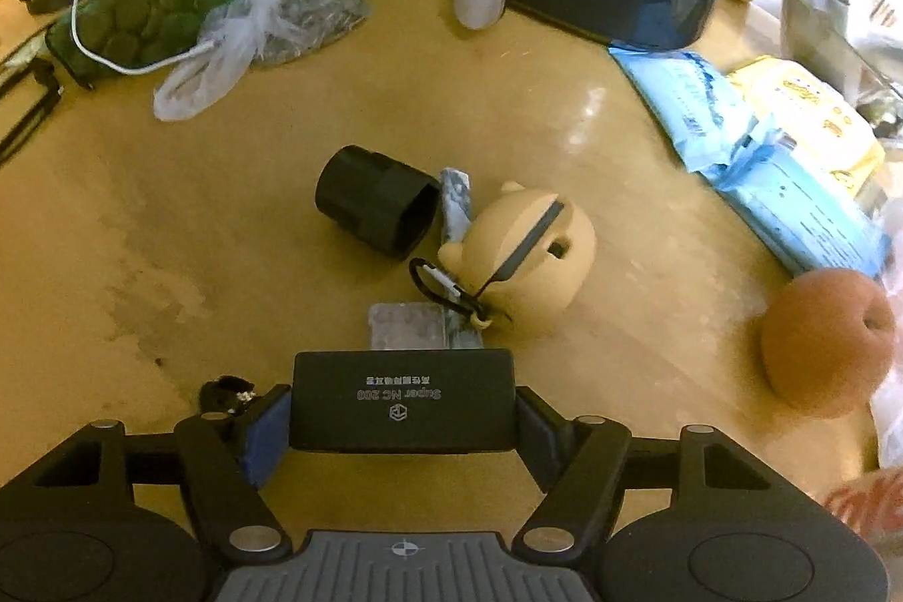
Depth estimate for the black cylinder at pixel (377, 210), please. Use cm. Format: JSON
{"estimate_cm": 21.3}
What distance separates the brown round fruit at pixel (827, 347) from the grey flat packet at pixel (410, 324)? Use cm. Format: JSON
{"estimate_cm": 19.8}
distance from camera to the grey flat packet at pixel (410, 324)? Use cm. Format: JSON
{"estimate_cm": 21.8}
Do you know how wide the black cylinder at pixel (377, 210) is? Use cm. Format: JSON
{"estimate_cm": 3.9}
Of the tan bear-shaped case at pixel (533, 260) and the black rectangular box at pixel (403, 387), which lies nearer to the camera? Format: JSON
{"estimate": "black rectangular box"}
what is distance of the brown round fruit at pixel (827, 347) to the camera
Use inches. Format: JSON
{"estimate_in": 6.5}
